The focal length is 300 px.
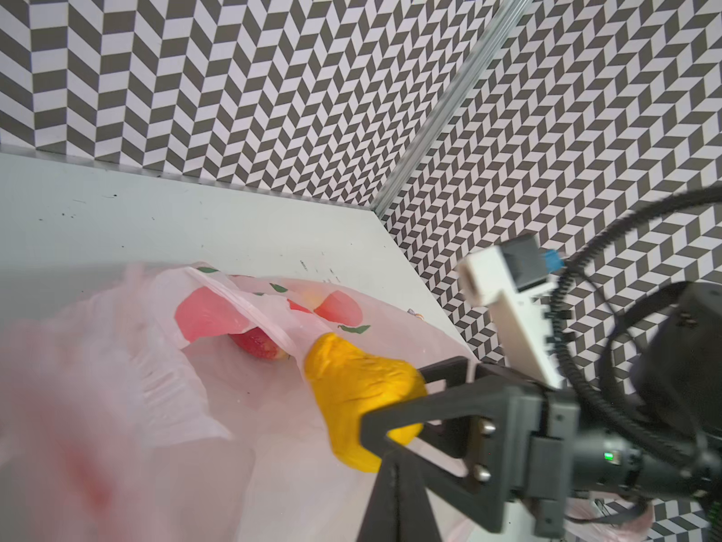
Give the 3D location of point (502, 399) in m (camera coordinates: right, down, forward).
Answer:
(0.069, 0.059, 0.139)

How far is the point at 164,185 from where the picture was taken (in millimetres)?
439

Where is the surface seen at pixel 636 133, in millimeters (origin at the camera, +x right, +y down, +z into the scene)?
(459, -215, 480)

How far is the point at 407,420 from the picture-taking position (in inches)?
5.87

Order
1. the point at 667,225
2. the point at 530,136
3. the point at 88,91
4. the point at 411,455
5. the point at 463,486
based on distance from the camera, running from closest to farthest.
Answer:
the point at 411,455 < the point at 463,486 < the point at 88,91 < the point at 667,225 < the point at 530,136

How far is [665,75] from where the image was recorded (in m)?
0.46

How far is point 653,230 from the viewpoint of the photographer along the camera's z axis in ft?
1.54

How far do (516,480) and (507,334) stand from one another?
0.08 m

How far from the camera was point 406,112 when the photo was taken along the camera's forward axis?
2.133 ft

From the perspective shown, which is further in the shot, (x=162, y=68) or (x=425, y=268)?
(x=425, y=268)

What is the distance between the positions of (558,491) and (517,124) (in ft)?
2.09

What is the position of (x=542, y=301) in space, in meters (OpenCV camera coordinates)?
(0.115, 0.018, 0.181)

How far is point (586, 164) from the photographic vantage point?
52.6 centimetres

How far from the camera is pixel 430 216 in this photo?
2.420 ft

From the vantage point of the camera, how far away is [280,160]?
0.57 meters

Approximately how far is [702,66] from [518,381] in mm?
615

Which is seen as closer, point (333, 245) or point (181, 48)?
point (181, 48)

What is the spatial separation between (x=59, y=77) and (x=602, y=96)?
0.74m

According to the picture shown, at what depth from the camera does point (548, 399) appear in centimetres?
13.9

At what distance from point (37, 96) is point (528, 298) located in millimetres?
501

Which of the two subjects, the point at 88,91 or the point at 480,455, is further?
the point at 88,91

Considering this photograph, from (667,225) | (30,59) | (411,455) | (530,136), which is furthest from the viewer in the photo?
(530,136)

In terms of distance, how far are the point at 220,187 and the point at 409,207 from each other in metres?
0.43
